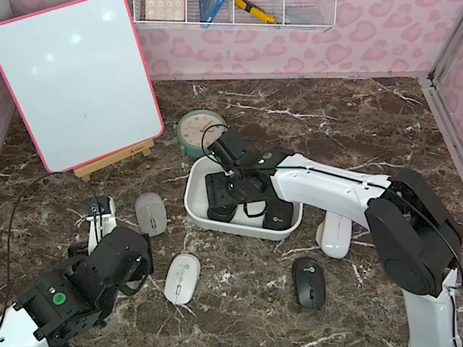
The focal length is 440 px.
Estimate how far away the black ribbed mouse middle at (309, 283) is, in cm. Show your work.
True span ≈ 9.8 cm
Edge pixels: (309, 257), (309, 309)
Span in pixels = 309 − 257 = 52 px
Depth = focal length × true span ÷ span in pixels = 440 × 9.8 ÷ 52 = 82.9 cm
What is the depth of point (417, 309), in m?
0.584
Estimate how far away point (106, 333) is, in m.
0.812
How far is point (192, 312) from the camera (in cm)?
83.6
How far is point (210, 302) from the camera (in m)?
0.848
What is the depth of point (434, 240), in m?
0.528
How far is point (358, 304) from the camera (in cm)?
84.3
